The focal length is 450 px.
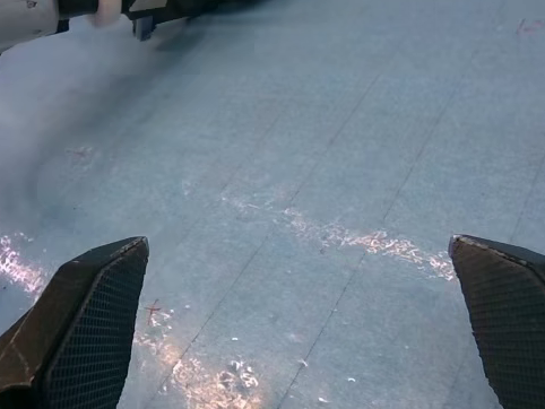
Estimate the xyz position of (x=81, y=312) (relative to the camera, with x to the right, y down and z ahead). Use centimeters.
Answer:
(-3.0, 1.7, 6.8)

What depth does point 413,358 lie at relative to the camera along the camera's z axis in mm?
125

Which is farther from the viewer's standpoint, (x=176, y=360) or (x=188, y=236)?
(x=188, y=236)

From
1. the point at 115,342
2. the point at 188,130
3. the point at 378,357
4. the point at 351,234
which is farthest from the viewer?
the point at 188,130

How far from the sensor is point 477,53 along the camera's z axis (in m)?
0.20

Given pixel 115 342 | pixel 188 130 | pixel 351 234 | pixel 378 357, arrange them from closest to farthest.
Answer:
pixel 115 342 < pixel 378 357 < pixel 351 234 < pixel 188 130

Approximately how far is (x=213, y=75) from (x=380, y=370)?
7.70 inches

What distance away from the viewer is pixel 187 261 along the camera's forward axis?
0.17 m

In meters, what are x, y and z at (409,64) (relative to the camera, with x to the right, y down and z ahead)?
(0.063, -0.064, 0.207)

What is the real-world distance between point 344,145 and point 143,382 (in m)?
0.12

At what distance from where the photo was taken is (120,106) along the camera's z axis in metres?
0.27

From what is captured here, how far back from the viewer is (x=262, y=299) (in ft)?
0.51

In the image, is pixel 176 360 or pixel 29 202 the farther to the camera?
pixel 29 202

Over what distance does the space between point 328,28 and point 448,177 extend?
0.445 ft

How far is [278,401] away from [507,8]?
20.0cm

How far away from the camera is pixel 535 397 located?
75mm

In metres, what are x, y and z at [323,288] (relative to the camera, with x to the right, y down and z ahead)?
(0.017, 0.028, 0.149)

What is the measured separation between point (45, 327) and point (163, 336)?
96 millimetres

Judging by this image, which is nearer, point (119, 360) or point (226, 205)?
point (119, 360)

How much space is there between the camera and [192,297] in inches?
6.42

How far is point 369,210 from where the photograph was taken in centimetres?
16.2

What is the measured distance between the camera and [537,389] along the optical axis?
75 millimetres

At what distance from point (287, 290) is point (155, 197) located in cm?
8.6
